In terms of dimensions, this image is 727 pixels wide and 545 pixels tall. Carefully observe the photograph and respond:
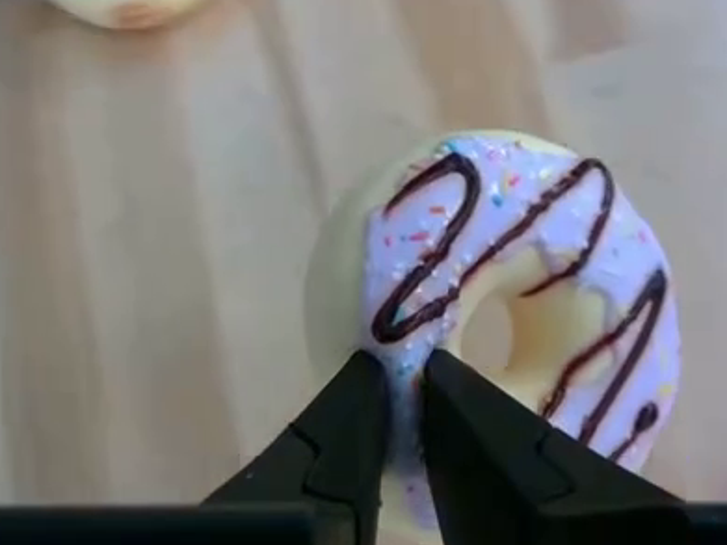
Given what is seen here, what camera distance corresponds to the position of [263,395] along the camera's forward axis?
20.3 cm

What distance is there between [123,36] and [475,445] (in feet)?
0.775

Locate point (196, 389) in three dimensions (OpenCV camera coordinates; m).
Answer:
(-0.057, 0.040, 0.204)

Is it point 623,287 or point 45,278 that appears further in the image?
point 45,278

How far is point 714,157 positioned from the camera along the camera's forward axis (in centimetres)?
22.2

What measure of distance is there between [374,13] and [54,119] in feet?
0.438

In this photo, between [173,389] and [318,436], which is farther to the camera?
[173,389]

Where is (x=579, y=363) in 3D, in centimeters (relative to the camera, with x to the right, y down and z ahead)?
(4.2, 1.8, 11.7)

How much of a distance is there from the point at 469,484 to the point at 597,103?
0.637ft

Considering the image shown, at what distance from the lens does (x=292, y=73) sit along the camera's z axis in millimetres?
238

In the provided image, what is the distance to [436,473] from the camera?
9.2 centimetres

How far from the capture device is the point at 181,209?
0.731ft

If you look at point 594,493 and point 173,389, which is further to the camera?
point 173,389

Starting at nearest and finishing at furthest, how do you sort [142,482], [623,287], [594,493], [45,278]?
[594,493] < [623,287] < [142,482] < [45,278]

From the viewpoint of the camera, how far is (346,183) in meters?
0.223

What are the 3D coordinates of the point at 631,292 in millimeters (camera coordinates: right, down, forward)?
(52, 4, 119)

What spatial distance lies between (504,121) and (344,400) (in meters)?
0.173

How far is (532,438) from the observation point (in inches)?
2.80

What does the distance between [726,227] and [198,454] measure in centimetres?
19.9

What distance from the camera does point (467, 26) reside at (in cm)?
24.1

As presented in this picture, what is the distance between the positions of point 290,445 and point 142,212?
175 mm

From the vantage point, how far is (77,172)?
228mm

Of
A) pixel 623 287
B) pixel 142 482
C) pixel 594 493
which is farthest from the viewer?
pixel 142 482
